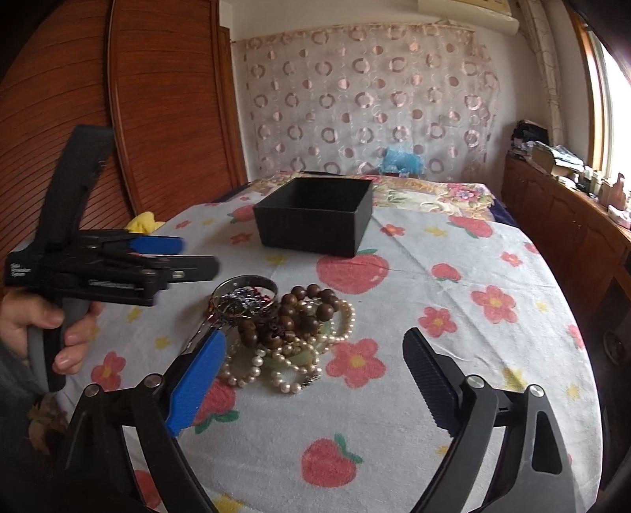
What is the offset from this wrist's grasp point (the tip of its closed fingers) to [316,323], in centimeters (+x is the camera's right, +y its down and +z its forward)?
(0.0, 0.6, 4.6)

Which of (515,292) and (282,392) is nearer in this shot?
(282,392)

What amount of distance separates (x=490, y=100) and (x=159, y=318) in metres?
2.372

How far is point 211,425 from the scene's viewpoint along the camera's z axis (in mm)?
132

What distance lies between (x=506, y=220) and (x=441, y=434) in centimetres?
117.7

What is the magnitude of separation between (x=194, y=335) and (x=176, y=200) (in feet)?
3.336

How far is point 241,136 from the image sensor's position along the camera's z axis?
6.964ft

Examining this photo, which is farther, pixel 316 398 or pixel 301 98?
pixel 301 98

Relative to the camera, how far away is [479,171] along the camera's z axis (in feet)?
5.360

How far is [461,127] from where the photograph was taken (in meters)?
1.486

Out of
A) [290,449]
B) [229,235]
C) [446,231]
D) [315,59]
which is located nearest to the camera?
[290,449]

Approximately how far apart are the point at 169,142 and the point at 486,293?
47.83 inches

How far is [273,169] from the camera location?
7.443ft

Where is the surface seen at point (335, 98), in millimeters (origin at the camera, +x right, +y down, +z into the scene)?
(181, -1425, 1710)

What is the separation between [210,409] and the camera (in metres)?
0.142

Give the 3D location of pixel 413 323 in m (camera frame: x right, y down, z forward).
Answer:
(0.084, 0.049, 0.193)

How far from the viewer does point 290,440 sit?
12.4cm

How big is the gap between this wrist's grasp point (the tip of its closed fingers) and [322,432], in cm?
6.9

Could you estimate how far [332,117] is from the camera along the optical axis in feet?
5.968

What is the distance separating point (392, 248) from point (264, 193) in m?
1.077

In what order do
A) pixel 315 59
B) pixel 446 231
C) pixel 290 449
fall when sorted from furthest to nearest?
pixel 315 59 > pixel 446 231 > pixel 290 449

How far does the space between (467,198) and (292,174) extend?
107.1 cm

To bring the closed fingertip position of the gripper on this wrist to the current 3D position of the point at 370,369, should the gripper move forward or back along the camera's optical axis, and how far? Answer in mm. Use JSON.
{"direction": "forward", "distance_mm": 33}

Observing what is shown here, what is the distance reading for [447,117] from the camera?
1.497 m

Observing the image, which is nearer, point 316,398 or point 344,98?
point 316,398

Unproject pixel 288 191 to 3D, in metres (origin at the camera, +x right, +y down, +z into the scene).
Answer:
(-0.040, -0.113, 0.358)

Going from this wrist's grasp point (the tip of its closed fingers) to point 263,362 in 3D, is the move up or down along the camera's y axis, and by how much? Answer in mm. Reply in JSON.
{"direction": "down", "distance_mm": 33}
